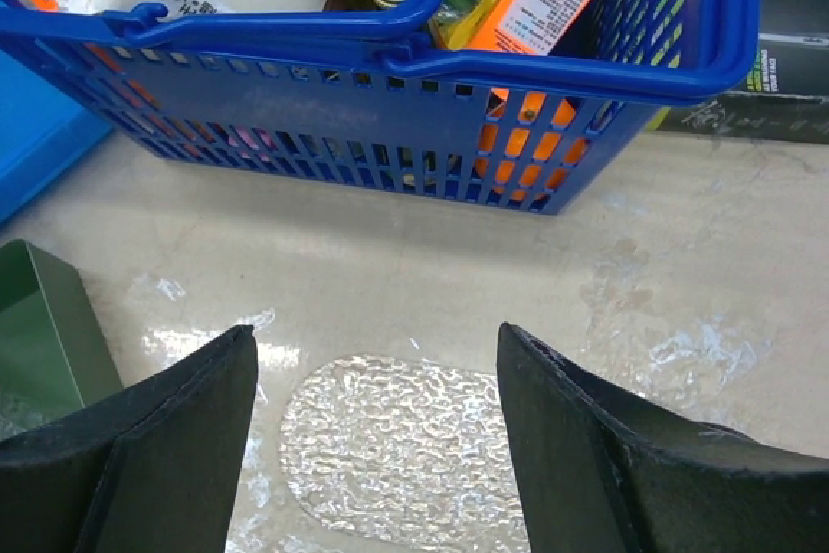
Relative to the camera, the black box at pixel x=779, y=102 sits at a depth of 37 centimetres.
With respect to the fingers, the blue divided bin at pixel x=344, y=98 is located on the left.
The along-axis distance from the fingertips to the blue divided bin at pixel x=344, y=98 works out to 17 centimetres.
